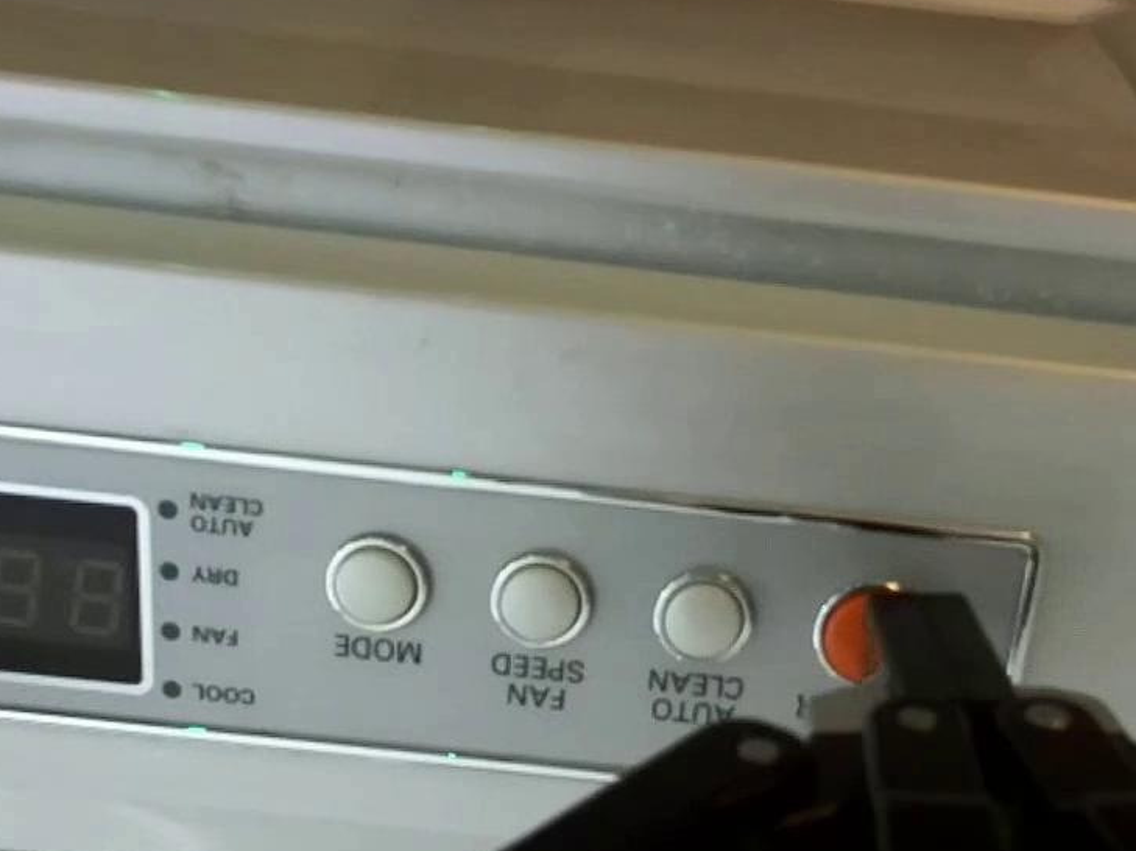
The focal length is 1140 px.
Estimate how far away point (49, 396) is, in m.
0.17
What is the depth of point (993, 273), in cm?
17.6
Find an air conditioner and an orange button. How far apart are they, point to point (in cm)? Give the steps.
Air conditioner: at (589, 404), depth ~ 17.2 cm
Orange button: at (845, 632), depth ~ 18.1 cm
Gap in the image plane ~ 5.3 cm
Depth gap = 18.1 - 17.2 = 0.9 cm
Total distance = sqrt(gap in the image plane**2 + depth gap**2) = sqrt(5.3**2 + 0.9**2) = 5.4 cm
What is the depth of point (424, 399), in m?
0.17
